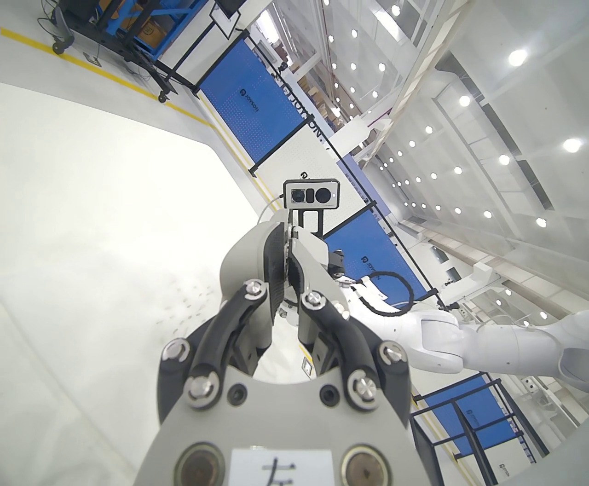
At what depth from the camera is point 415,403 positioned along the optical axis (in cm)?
339.6

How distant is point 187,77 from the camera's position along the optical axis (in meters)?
2.818

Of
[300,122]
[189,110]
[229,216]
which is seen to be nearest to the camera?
[229,216]

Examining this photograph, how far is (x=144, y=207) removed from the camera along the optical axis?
33.1 cm

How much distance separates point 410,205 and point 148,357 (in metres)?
7.674

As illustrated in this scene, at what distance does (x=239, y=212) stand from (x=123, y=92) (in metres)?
1.912

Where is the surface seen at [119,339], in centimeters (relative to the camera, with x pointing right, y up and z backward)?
(-16.8, -9.7, -21.3)

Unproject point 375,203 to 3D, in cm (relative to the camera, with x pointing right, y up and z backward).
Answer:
(115.9, 51.8, -285.7)

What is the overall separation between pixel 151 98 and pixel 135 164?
7.360ft

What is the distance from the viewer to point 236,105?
296.4cm

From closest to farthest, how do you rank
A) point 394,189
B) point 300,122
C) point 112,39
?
point 112,39 → point 300,122 → point 394,189

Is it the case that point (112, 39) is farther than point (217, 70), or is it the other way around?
point (217, 70)

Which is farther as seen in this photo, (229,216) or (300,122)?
(300,122)

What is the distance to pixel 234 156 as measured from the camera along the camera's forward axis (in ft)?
9.957

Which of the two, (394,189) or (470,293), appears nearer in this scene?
(470,293)

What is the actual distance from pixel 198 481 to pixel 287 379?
414mm

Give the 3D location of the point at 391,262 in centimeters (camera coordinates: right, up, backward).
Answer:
(144.6, -26.4, -301.3)

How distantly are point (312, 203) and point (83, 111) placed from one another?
1.278 ft

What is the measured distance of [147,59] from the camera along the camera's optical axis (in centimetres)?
204.8

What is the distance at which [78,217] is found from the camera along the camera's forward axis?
9.41 inches

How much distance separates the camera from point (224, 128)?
309.9 centimetres

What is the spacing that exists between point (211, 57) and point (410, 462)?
382.1cm

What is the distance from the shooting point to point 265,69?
2768 mm
